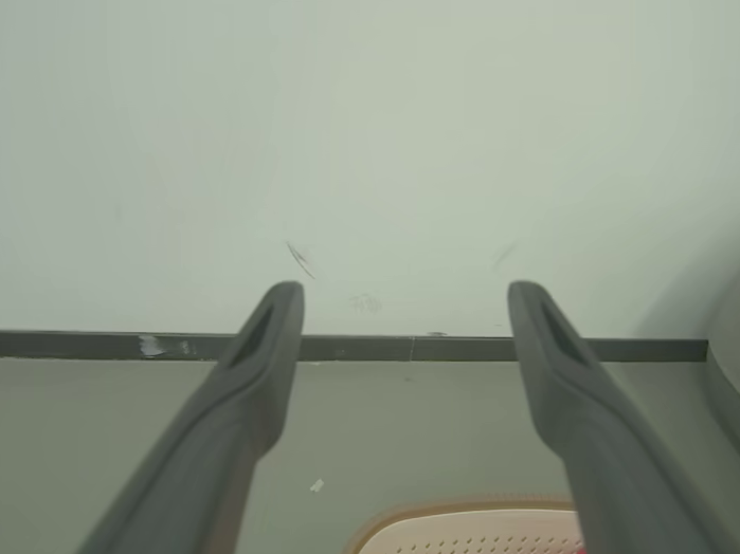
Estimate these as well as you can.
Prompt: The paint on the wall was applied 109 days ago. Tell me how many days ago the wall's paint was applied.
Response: The wall's paint was applied 109 days ago.

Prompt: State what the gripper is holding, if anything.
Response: Nothing; its jaws are open and empty.

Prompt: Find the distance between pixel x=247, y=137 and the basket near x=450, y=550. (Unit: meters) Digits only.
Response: 0.434

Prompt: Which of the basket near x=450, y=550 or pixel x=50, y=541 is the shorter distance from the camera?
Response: basket near x=450, y=550

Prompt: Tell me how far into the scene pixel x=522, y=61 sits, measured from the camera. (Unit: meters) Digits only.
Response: 0.491

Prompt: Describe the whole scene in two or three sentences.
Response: Two grey gripper fingers reach forward, spread apart, towards a pale, scuffed wall with a dark strip along its base. The floor is grey-green with a small white scrap on it, and a pale beige object with rows of small holes and a rounded edge is partly visible at the bottom. Part of a rounded, light-coloured object shows at the right edge.

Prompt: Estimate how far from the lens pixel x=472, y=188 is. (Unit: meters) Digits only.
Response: 0.584

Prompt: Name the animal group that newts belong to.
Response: Amphibians

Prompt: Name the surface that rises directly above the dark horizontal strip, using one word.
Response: Wall

